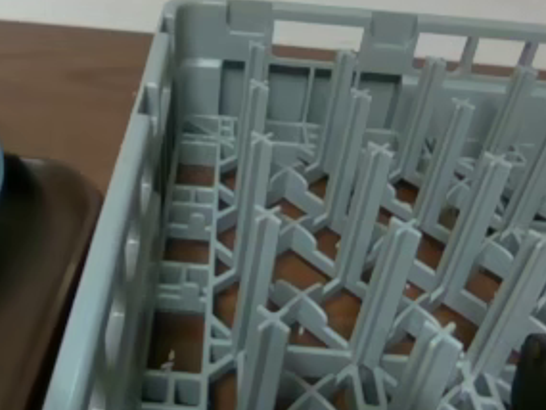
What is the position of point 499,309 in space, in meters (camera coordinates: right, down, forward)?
(0.090, 0.042, 0.267)

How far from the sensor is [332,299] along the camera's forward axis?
1.057 ft

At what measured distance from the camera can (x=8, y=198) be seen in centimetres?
35.7

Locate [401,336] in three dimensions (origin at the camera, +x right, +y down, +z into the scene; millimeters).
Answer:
(58, 60, 303)

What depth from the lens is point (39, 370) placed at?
26.8 centimetres

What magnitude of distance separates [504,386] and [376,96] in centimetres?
20.5

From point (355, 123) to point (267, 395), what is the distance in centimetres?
17.1

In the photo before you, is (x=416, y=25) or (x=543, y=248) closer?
(x=543, y=248)

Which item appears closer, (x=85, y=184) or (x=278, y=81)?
(x=85, y=184)

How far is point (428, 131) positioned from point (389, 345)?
7.10 inches

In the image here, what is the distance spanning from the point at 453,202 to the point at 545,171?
2.12 inches

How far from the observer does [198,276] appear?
12.28 inches

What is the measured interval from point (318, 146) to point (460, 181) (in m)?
0.092

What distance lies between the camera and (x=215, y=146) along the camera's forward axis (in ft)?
1.328

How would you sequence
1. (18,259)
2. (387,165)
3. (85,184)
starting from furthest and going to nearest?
(85,184)
(18,259)
(387,165)

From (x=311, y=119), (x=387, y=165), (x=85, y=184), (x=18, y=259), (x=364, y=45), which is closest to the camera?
(x=387, y=165)

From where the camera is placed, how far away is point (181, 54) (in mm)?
395

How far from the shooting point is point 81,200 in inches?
14.20

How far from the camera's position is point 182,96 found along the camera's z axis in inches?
16.35

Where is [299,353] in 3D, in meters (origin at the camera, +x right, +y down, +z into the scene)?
(0.011, 0.064, 0.277)

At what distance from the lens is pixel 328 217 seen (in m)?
0.366

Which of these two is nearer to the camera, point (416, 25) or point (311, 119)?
point (416, 25)

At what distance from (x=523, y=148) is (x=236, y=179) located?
0.639 ft
